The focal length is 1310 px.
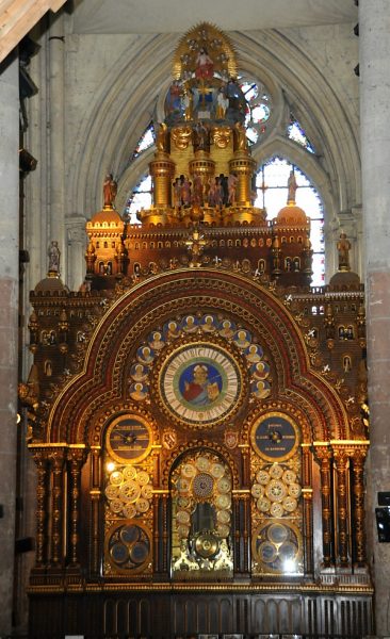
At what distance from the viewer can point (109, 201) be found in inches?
1008

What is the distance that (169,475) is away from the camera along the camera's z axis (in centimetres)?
2298

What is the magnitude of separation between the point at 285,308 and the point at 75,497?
4.94m

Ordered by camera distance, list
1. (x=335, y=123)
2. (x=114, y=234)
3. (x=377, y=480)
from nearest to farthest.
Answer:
(x=377, y=480)
(x=114, y=234)
(x=335, y=123)

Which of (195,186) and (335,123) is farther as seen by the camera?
(335,123)

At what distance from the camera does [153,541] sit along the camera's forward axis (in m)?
22.7

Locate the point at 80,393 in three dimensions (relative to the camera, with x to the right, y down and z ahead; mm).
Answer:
(-2019, 1305, 23047)

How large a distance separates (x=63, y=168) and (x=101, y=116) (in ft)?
7.56

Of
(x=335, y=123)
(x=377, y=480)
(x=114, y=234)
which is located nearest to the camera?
(x=377, y=480)

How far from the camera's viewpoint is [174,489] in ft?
75.7

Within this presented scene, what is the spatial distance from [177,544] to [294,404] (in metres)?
3.19

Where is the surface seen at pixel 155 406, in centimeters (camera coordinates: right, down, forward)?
(-71, 155, 2330)

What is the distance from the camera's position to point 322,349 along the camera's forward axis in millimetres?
23094

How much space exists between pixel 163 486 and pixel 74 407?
2097 mm

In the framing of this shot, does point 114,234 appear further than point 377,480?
Yes

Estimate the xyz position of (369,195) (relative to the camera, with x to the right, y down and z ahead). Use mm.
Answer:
(2879, -2051, 21609)

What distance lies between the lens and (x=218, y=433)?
908 inches

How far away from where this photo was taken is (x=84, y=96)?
101 ft

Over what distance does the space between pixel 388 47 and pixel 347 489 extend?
747cm

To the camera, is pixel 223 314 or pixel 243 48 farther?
pixel 243 48

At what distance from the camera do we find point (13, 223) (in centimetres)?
2120

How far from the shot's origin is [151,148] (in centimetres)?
3234

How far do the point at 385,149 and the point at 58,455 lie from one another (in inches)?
301
